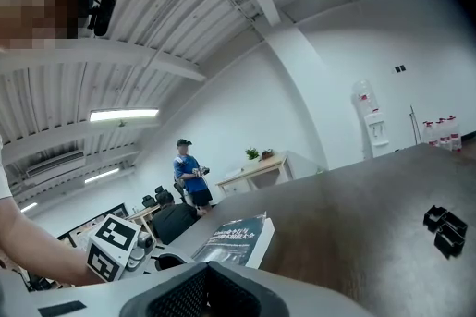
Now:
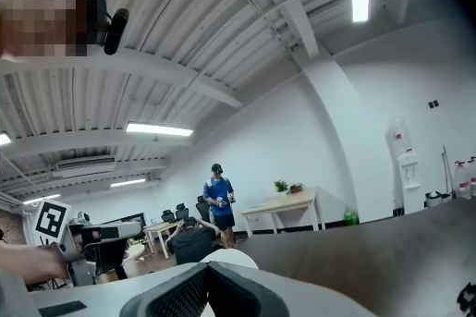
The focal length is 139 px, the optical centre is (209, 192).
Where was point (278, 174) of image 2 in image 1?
[248, 142]
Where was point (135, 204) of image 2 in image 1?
[114, 196]
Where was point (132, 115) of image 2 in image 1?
[94, 104]
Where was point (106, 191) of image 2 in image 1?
[82, 189]
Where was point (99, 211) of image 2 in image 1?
[79, 211]
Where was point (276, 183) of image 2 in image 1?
[247, 151]
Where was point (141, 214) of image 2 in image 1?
[122, 205]
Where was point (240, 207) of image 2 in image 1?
[215, 179]
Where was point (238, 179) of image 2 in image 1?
[210, 153]
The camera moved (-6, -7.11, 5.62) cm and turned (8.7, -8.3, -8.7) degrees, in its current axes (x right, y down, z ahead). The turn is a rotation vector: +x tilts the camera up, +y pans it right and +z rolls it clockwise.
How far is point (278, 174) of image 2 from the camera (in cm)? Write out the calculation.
In image 1: (248, 142)
Lens distortion: small
Corrected for the turn = (248, 142) rotated by (-8.7, 8.3, 8.7) degrees = (275, 171)
Disparity in x = 275 - 278 = -3 px, too small to triangulate
Estimated depth ~ 239.2 cm
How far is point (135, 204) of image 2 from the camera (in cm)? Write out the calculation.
In image 1: (114, 196)
Lens distortion: too large to triangulate
Estimated depth ~ 503.3 cm
